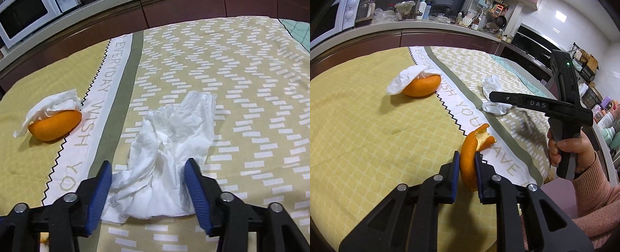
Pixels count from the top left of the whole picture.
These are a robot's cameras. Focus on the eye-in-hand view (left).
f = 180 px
the spot at pixel <221, 199> range from camera - 3.0 inches
excess range of the white microwave at pixel <31, 7> relative to the patterned yellow tablecloth at pixel <245, 100> - 14.8 inches
d(the spot at pixel <221, 199>, the white microwave at pixel <31, 7>) - 38.3 inches
foreground pick, the spot at pixel <201, 96> vs the spot at pixel <228, 214> - The spot at pixel <228, 214>
the spot at pixel <258, 92>/the spot at pixel <137, 140> farther from lens - The spot at pixel <258, 92>
closest between the spot at pixel <175, 35> and the spot at pixel <232, 214> - The spot at pixel <232, 214>
